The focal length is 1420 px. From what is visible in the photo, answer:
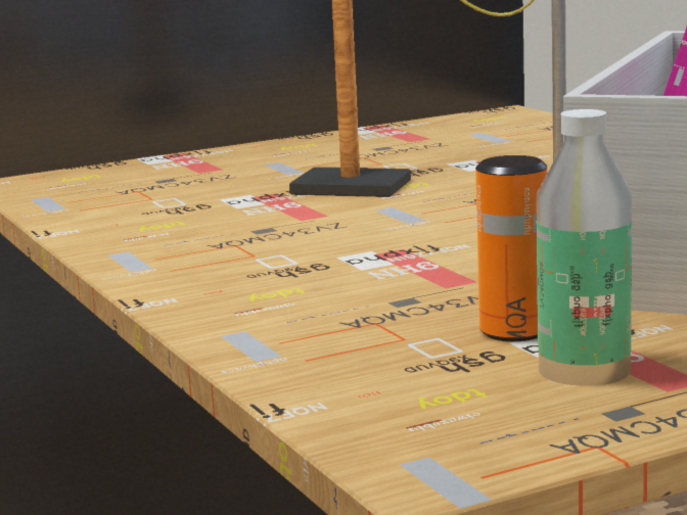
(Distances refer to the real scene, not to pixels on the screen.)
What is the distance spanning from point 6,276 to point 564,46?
0.759 metres

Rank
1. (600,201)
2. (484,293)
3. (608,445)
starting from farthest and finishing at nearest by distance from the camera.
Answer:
(484,293) > (600,201) > (608,445)

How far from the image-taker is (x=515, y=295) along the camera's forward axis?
1058 mm

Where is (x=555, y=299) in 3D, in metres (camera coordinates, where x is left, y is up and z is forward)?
(-0.144, -0.029, 0.970)

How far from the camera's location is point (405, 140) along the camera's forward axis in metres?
1.855

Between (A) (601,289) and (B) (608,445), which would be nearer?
(B) (608,445)

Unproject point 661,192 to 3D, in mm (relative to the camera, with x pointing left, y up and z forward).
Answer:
(-245, 50, 1096)

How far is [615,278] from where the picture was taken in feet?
3.154

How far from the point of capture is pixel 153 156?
6.012 feet

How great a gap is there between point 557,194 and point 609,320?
94mm

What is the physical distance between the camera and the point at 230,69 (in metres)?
1.856

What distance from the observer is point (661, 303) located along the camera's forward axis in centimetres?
112.0

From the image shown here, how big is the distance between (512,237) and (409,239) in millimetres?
333

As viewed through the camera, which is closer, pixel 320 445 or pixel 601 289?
pixel 320 445

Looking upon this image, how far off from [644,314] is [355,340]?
23.0cm

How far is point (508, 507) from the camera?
0.817 metres

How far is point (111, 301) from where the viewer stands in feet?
4.026

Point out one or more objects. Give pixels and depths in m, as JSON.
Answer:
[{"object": "can", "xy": [508, 245], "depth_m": 1.048}, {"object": "bottle", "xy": [584, 260], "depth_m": 0.953}]
